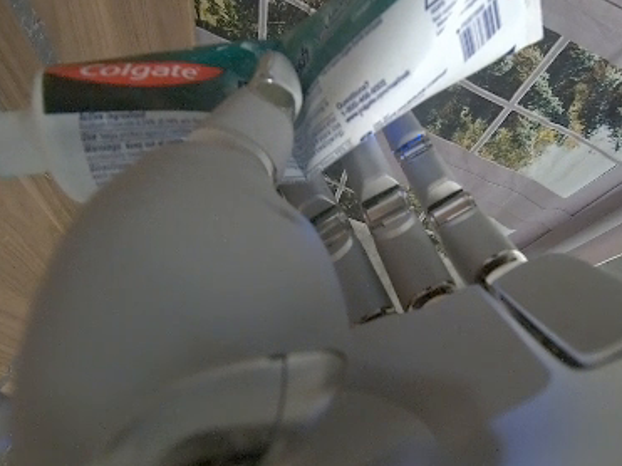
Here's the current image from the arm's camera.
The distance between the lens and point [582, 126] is 49.2 centimeters.
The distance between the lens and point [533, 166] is 58.9 centimeters.
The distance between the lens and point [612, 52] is 40.2 centimeters.
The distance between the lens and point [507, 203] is 68.7 centimeters.
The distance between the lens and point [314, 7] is 51.9 centimeters.
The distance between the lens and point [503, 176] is 63.6 centimeters.
